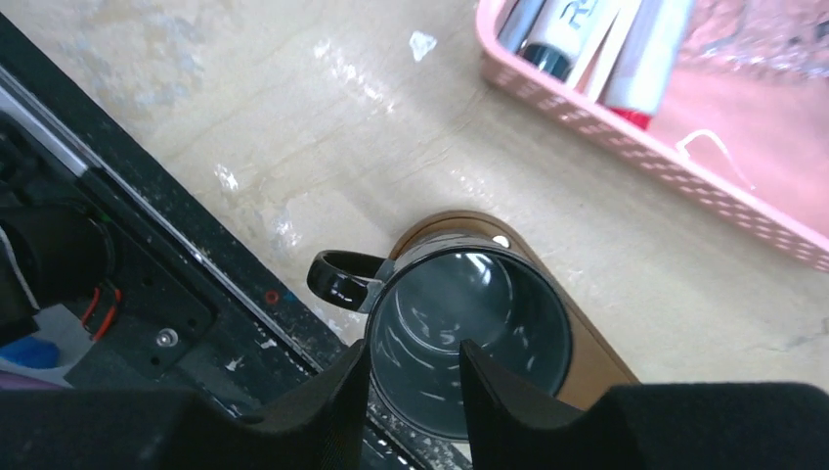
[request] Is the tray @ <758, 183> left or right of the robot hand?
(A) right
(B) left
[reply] A
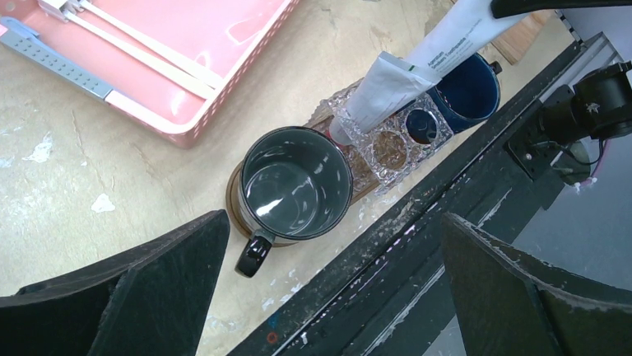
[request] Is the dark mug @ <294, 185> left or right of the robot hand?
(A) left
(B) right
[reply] A
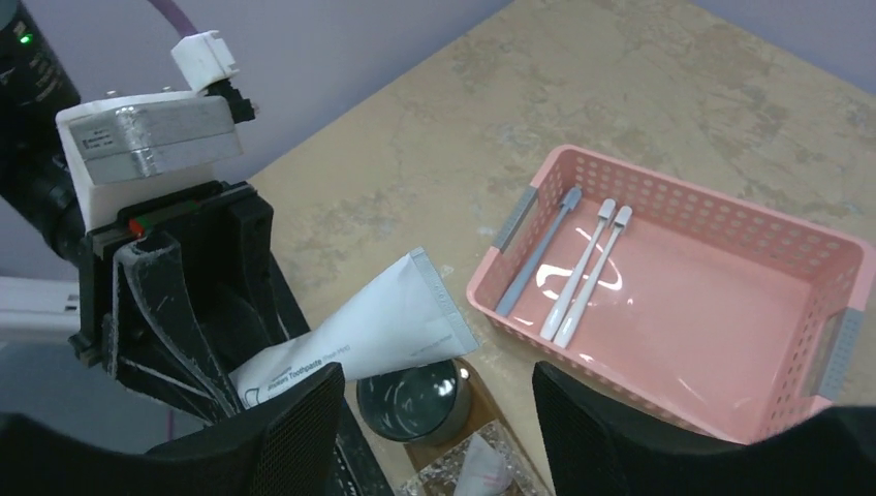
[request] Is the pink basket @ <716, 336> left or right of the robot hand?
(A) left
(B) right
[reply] B
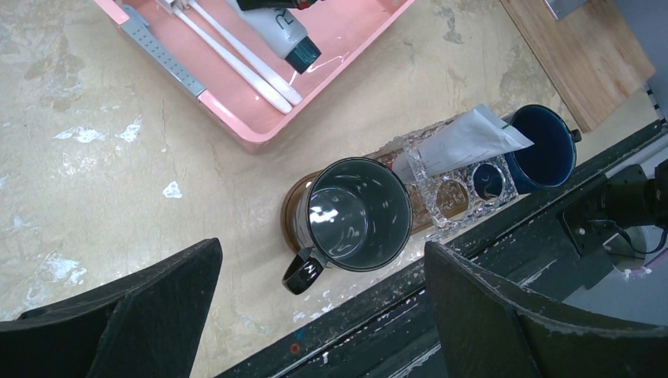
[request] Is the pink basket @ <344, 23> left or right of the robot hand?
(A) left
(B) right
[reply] B
